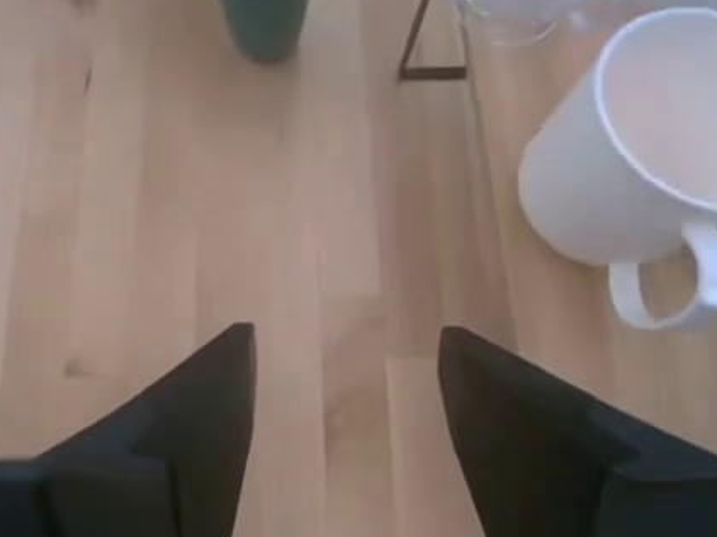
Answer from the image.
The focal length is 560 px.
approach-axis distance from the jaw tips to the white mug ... 0.139 m
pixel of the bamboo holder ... no bamboo holder in this image
